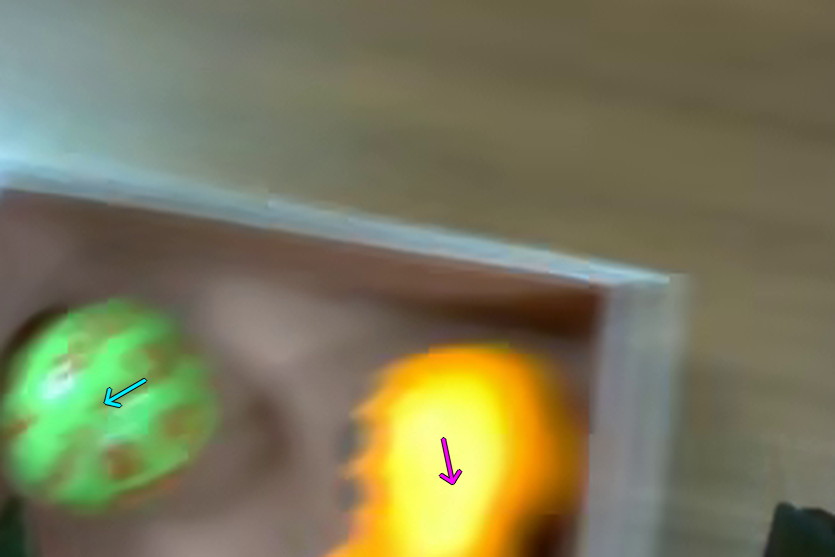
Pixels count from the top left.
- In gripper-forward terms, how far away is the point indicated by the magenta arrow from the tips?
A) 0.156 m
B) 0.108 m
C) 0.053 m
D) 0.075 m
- B
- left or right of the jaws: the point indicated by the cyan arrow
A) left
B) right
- A
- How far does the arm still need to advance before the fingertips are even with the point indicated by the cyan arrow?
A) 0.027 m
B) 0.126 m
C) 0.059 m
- B
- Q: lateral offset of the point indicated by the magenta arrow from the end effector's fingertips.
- Right: 0.008 m
